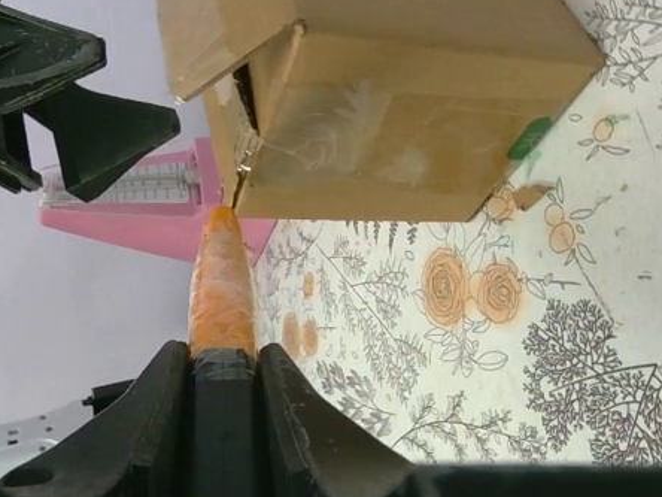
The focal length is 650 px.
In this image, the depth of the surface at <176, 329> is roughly 85cm.
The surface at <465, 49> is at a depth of 22cm.
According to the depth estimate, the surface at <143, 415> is 9cm from the camera.
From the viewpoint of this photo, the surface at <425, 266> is 35cm away.
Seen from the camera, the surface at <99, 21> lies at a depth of 79cm.
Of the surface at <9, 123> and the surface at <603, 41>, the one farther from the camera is the surface at <9, 123>.
